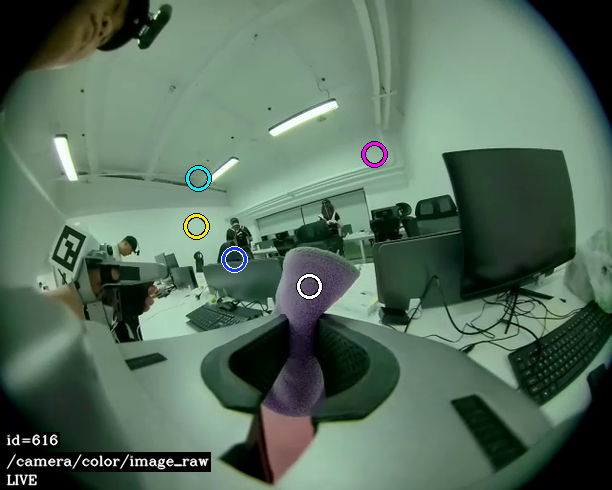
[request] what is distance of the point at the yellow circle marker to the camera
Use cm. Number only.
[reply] 369
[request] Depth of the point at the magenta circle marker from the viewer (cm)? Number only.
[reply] 272
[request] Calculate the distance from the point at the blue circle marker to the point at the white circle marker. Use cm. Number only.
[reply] 205
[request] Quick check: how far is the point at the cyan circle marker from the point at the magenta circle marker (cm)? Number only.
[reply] 491
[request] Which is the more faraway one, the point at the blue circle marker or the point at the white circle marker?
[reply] point at the blue circle marker
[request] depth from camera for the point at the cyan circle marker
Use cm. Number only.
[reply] 367
